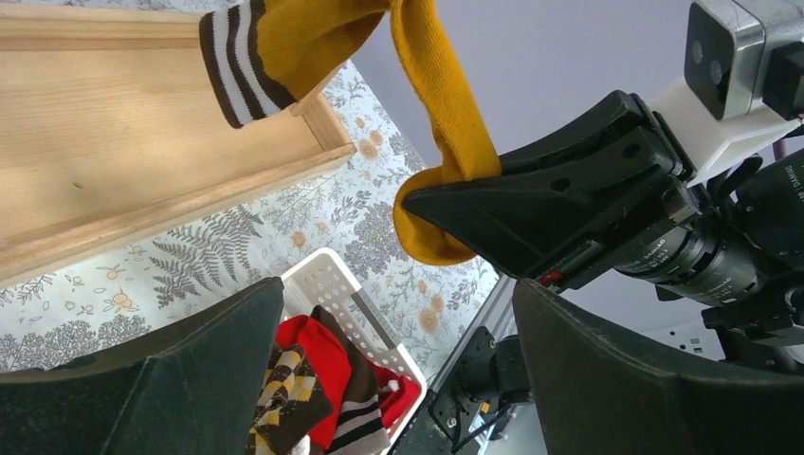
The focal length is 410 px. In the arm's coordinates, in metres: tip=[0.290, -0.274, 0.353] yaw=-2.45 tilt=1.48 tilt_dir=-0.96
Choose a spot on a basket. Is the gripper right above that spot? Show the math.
Basket: pixel (319, 280)
Going straight down, the gripper lands at: (160, 407)
Error right in the picture ≈ 0.120 m
Error up in the picture ≈ 0.150 m
Picture right, in the arm's axes = (cos(yaw), sin(yaw)) = (cos(-2.45), sin(-2.45)) = (-0.770, -0.638)
Picture up, in the arm's axes = (-sin(yaw), cos(yaw)) = (0.638, -0.770)
Move = error right * picture right + error up * picture up = 0.120 * (-0.770, -0.638) + 0.150 * (0.638, -0.770) = (0.003, -0.192) m
Target = tip + move = (0.290, -0.274) + (0.003, -0.192) = (0.293, -0.466) m
Distance to move = sqrt(0.003^2 + (-0.192)^2) = 0.192 m
Lined up (within 0.02 m)? 0.192 >= 0.02, so no
